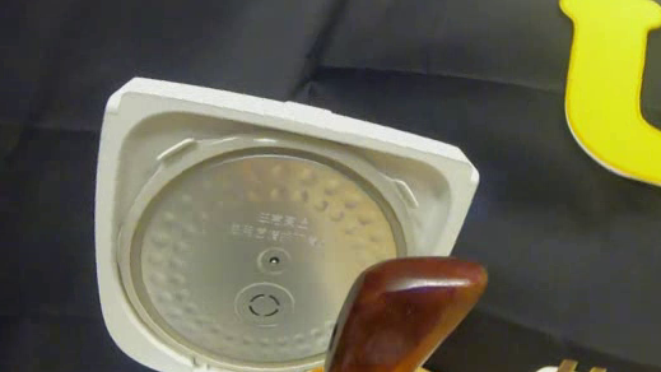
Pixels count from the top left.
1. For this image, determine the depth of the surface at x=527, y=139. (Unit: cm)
58.9 cm.
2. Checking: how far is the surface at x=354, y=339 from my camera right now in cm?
8.7 cm.
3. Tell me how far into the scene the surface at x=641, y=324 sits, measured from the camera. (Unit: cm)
41.6 cm.
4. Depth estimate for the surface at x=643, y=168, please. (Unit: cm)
44.8 cm.
